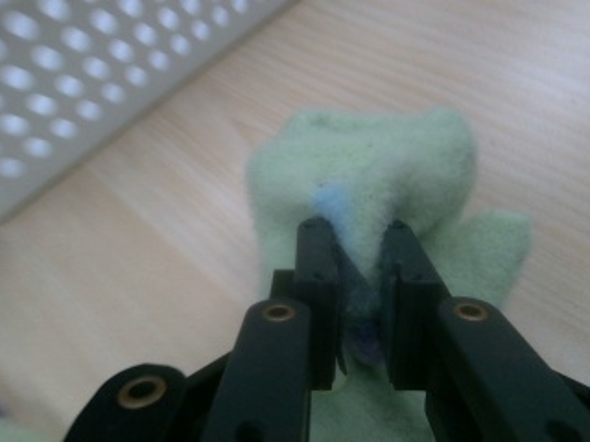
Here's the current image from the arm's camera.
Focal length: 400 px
For the surface at (85, 146) and the surface at (190, 334), which is farther from the camera?
Answer:
surface at (85, 146)
The surface at (487, 282) and the surface at (111, 127): distance (cm)? Leave out the unit.
Answer:
19.9
Which is further into the scene, the surface at (487, 282) or the surface at (98, 126)?
Answer:
surface at (98, 126)
Estimate the distance that separates the surface at (190, 334) and the surface at (183, 139). (in cm) Leave out the unit.
Answer:
10.7
